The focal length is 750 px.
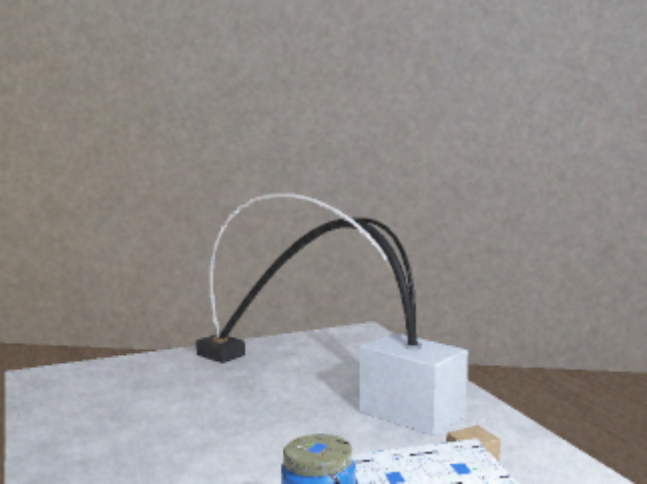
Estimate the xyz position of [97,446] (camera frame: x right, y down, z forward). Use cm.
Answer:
(-29.1, 26.5, 96.8)

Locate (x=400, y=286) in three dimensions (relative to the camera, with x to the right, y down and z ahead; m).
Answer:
(0.104, 0.060, 1.004)

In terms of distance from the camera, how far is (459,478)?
2.399ft

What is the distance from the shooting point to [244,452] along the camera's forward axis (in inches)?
36.90

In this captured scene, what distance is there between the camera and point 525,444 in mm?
933

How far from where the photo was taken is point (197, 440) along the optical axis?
976 mm

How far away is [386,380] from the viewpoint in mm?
1005

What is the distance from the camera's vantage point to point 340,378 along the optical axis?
1.185m

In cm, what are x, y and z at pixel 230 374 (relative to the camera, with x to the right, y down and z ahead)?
(-15.1, 21.6, 121.6)

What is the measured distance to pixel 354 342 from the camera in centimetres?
136.4

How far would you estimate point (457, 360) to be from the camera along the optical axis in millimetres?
986

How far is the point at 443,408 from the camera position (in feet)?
3.196
